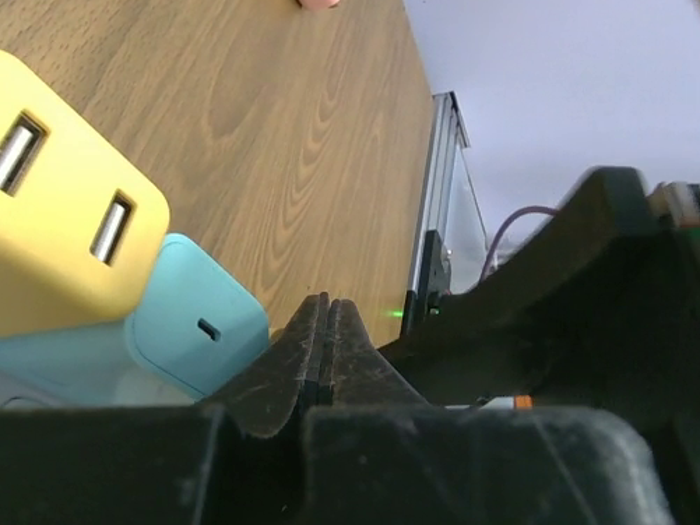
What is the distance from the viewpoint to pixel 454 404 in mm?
181

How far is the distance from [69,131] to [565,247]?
10.4 centimetres

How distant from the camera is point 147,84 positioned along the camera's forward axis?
7.89 inches

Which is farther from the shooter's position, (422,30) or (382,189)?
(422,30)

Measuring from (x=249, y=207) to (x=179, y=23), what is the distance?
0.277 ft

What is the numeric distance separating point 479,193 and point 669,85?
28.6 cm

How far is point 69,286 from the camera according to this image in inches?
3.09

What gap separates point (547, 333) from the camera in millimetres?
144

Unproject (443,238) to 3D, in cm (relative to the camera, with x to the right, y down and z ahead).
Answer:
(10.4, -2.7, 60.5)

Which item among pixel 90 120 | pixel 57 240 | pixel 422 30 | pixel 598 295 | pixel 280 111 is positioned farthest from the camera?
pixel 422 30

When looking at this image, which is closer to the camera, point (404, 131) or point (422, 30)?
point (404, 131)

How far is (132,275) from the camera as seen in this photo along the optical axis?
88mm

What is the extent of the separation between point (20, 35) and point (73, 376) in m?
0.106

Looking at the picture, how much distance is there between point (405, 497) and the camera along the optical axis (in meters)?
0.031

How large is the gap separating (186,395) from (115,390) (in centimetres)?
1.8

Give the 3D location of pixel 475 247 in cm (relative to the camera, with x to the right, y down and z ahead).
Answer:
(17.9, -2.1, 77.6)

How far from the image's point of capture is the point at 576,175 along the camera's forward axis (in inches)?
29.83

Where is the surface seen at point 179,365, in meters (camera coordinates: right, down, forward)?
(-0.032, 0.019, 0.102)

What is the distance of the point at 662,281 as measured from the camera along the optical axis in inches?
4.54

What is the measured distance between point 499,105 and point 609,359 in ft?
1.967

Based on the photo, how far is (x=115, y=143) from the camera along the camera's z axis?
0.604ft

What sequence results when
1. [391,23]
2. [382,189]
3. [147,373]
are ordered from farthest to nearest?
1. [391,23]
2. [382,189]
3. [147,373]

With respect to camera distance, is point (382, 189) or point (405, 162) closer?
point (382, 189)
